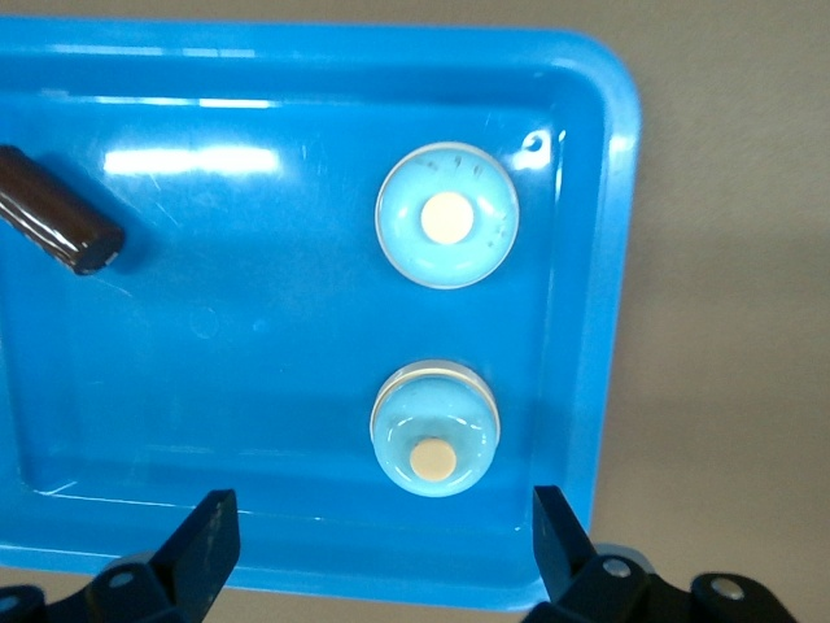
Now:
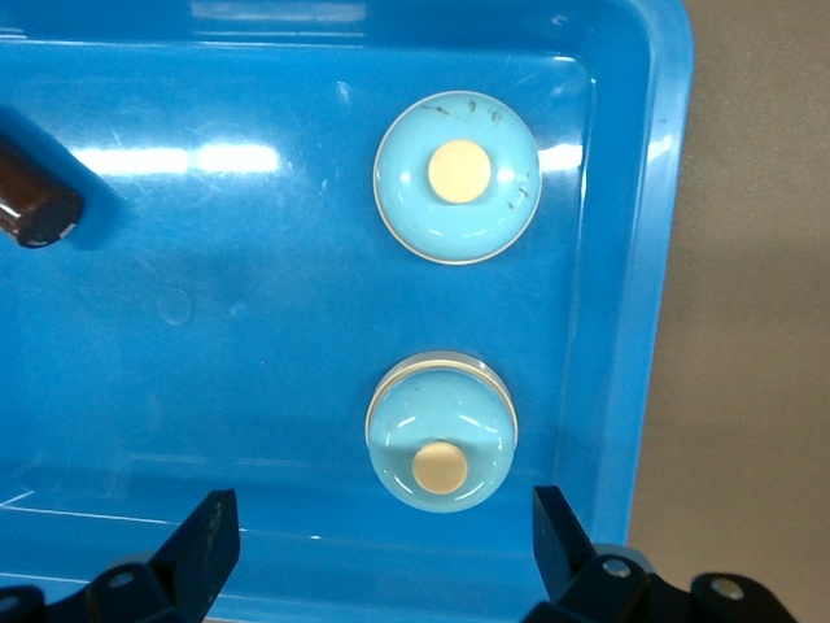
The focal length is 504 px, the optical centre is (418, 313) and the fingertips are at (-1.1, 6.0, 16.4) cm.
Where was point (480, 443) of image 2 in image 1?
[467, 438]
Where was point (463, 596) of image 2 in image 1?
[454, 567]
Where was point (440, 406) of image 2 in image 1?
[433, 408]
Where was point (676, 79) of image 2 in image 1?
[626, 138]
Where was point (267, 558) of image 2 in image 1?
[273, 536]
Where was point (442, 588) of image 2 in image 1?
[436, 560]
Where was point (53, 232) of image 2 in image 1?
[101, 261]
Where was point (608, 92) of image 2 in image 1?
[572, 147]
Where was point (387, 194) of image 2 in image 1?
[387, 231]
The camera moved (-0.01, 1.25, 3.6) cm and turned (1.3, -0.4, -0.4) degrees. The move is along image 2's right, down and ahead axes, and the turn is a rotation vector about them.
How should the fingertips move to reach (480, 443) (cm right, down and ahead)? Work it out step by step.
Match in image 1: (467, 438)
Lens distortion: small
Without the rotation = (467, 438) rotated by (-1.3, 0.4, 0.4) degrees = (470, 451)
Disparity in x = 470 - 480 = -10 px
Pixels from centre = 470 - 418 = 52 px
Depth = (focal length * move right - pixels from centre * move ahead) / disparity = (504 * (-0.01) - 52 * 3.6) / (-10) = (-5.04 - 187.2) / (-10) = -192.24 / (-10) = 19.2 cm
Right of the camera = (x - centre x) * depth / focal length = (480 - 418) * 19.2 / 504 = 2.4 cm
Down from the camera = (y - centre y) * depth / focal length = (443 - 313) * 19.2 / 504 = 5.0 cm
Offset = (right, down, depth) - fingertips = (2.4, 5.0, 19.2) - (-1.1, 6.0, 16.4) = (3.5, -1.0, 2.8) cm
Between the fingers? no
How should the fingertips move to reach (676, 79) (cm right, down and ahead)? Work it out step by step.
Match in image 1: (626, 138)
Lens distortion: small
Without the rotation = (626, 138) rotated by (-1.3, 0.4, 0.4) degrees = (630, 152)
Disparity in y = 152 - 79 = 73 px
Pixels from centre = 152 - 313 = -161 px
Depth = (focal length * move down - pixels from centre * move ahead) / disparity = (504 * 1.25 - (-161) * 3.6) / 73 = (630 - (-579.6)) / 73 = 1209.6 / 73 = 16.6 cm
Right of the camera = (x - centre x) * depth / focal length = (676 - 418) * 16.6 / 504 = 8.5 cm
Down from the camera = (y - centre y) * depth / focal length = (79 - 313) * 16.6 / 504 = -7.7 cm
Offset = (right, down, depth) - fingertips = (8.5, -7.7, 16.6) - (-1.1, 6.0, 16.4) = (9.6, -13.7, 0.2) cm
Between the fingers? no
